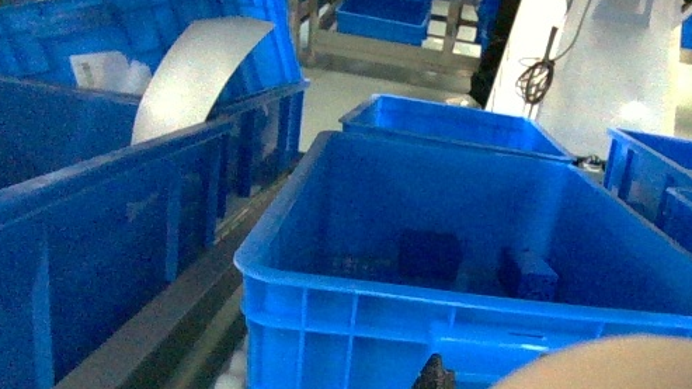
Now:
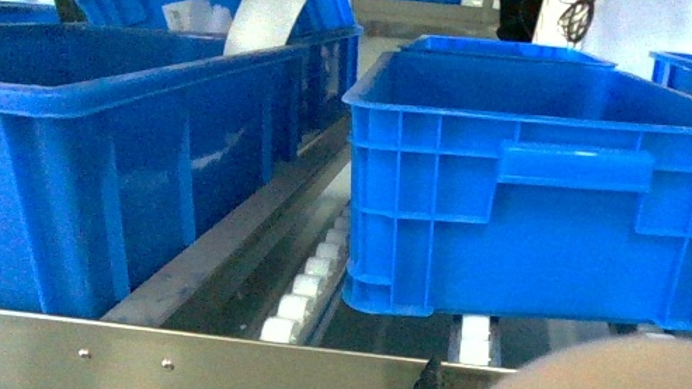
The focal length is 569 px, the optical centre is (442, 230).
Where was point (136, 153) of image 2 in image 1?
out of view
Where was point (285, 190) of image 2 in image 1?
[191, 294]
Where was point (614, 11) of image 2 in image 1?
[573, 76]
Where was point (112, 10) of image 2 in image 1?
[10, 57]
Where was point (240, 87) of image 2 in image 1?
[135, 186]
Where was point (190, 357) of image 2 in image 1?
out of view
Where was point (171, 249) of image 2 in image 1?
out of view
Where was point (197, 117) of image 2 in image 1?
[63, 240]
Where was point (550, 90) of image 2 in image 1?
[503, 183]
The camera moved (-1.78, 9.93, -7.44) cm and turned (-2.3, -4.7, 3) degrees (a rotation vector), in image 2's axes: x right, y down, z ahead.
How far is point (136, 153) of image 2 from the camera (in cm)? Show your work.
Same point in image 1: out of view, so can't triangulate
Depth ≈ 40.1 cm
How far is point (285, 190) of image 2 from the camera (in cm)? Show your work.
Same point in image 1: (191, 294)
Lens distortion: small
Without the rotation = (191, 294) rotated by (2.3, 4.7, -3) degrees = (249, 281)
Parallax in y = 281 - 190 = 91 px
Pixels from centre = 281 - 230 = 51 px
Depth = (focal length × move down - pixels from centre × move ahead) / parallax = (569 × 9.93 - 51 × (-7.44)) / 91 = (5650.17 - (-379.44)) / 91 = 6029.61 / 91 = 66.3 cm
